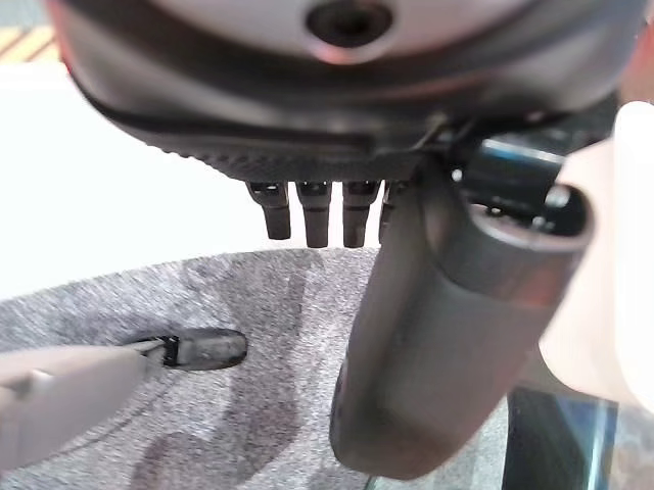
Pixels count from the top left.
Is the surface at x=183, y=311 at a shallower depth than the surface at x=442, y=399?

no

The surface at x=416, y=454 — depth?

8.5 centimetres or so.

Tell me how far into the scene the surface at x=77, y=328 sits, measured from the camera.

I'd say 45.9 centimetres.

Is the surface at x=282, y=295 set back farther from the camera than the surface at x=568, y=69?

yes

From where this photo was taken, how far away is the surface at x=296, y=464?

50.9 centimetres, roughly.

